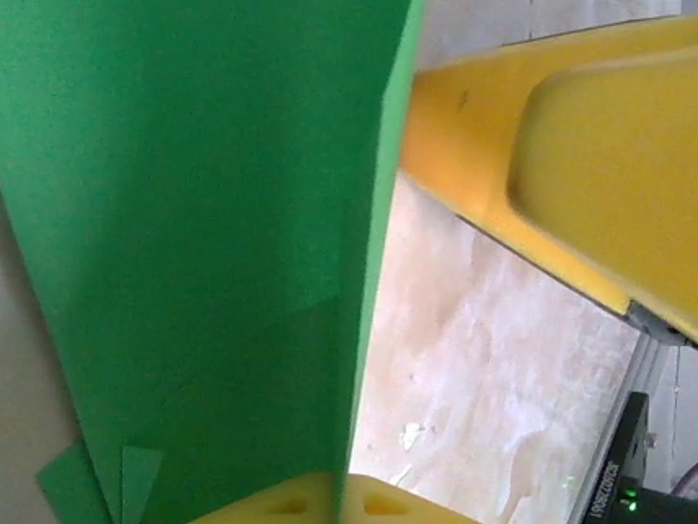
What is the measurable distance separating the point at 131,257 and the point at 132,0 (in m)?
0.03

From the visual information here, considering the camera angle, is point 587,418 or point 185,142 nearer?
point 185,142

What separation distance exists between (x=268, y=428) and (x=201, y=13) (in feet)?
0.19

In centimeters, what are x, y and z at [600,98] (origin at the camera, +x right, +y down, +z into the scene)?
(2.4, -1.6, 6.2)

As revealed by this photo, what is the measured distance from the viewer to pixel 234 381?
9.3cm

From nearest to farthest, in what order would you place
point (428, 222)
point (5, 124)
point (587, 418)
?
point (5, 124) → point (428, 222) → point (587, 418)

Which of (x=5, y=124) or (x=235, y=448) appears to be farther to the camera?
(x=235, y=448)

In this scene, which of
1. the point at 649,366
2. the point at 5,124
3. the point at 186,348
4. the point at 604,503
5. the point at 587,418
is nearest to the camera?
the point at 5,124

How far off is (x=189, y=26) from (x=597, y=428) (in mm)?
315

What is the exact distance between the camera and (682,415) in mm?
639

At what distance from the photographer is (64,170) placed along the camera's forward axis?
0.07 meters

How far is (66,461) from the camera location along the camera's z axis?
73mm

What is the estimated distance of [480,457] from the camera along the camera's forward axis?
0.19 metres

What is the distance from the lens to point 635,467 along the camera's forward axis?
38.7cm

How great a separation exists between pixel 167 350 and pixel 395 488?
35 millimetres

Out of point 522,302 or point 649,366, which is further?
point 649,366

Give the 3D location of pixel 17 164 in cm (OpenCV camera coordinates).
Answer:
(-3.3, -1.0, 6.3)

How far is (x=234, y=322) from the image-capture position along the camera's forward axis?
0.09 m

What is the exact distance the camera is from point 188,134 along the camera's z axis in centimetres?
8.1

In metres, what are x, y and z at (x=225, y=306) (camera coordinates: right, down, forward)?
(-0.017, 0.006, 0.090)

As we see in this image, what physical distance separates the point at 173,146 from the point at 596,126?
1.91 inches

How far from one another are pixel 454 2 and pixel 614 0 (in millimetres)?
169

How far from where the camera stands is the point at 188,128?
0.08m
